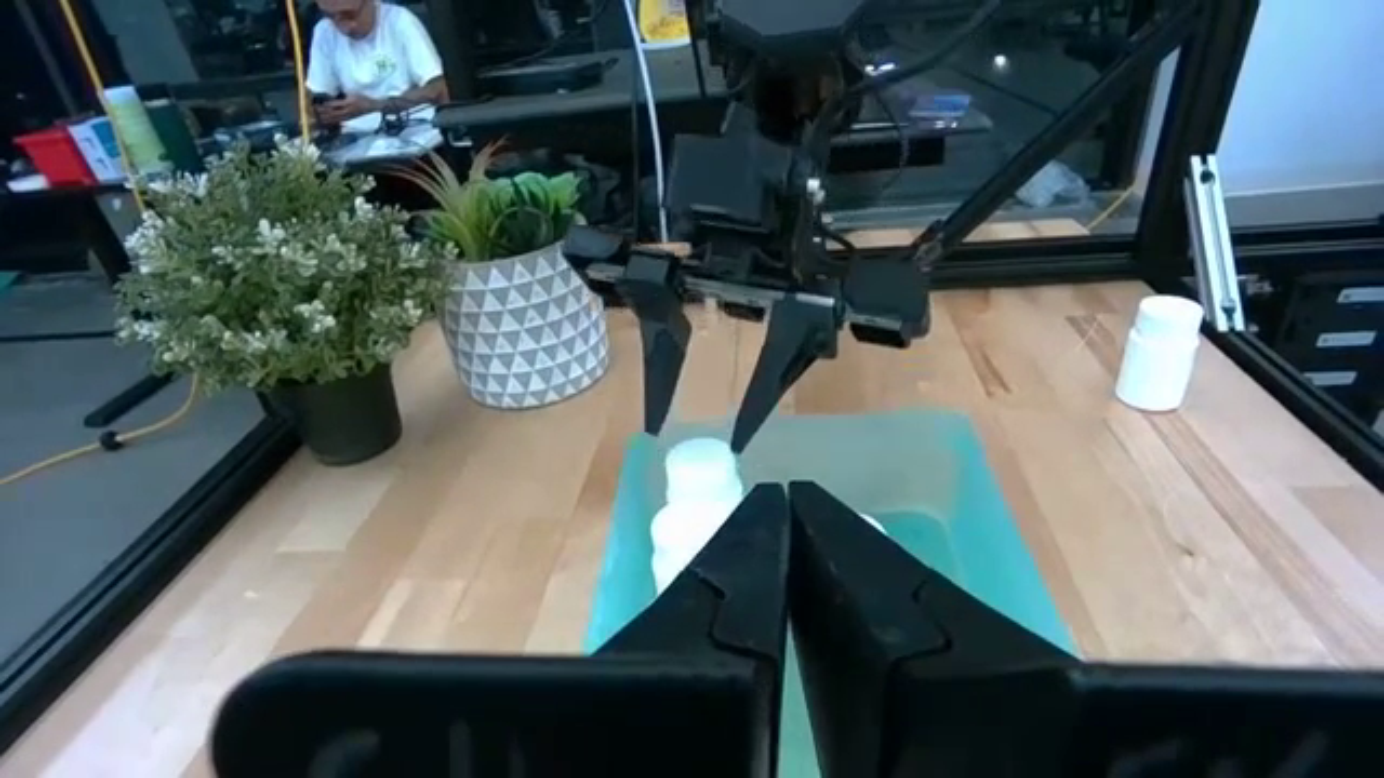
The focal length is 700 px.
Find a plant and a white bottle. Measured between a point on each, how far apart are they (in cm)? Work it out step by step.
Plant: pixel (282, 290), depth ≈ 40.8 cm
White bottle: pixel (699, 465), depth ≈ 36.1 cm
Offset across the image ≈ 26.4 cm
Depth offset = 40.8 - 36.1 = 4.7 cm
Total distance = √(offset across the image² + depth offset²) = √(26.4² + 4.7²) = 26.8 cm
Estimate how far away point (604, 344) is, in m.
0.60
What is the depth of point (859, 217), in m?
0.99
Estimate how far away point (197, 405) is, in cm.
257.5
